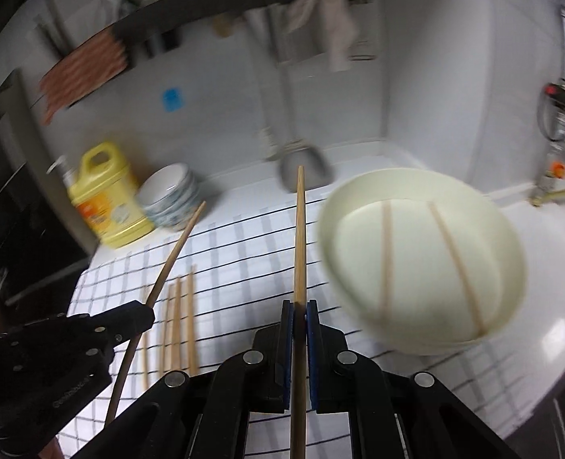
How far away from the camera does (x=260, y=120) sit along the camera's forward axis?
0.459m

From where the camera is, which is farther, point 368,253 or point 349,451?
point 368,253

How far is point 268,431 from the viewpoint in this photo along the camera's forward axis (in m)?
0.196

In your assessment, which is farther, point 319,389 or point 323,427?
point 323,427

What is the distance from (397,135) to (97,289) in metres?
0.713

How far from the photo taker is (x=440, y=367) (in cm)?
20.5

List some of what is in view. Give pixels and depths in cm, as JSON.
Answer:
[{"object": "cream oval holder", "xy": [493, 235], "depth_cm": 27.1}]

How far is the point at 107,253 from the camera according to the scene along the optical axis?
47.1cm

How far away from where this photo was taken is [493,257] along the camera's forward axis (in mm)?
264

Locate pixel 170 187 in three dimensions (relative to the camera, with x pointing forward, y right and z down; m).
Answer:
(0.421, -0.207, -0.080)

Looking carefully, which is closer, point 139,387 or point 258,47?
point 139,387

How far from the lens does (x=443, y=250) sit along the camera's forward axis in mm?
294

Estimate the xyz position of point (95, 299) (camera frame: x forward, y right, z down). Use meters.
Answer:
(0.369, -0.370, 0.125)

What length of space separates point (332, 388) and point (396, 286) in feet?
0.803

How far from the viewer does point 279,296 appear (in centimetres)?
32.1

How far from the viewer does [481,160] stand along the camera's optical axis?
288mm

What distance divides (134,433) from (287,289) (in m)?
0.293

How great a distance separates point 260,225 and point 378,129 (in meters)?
0.364
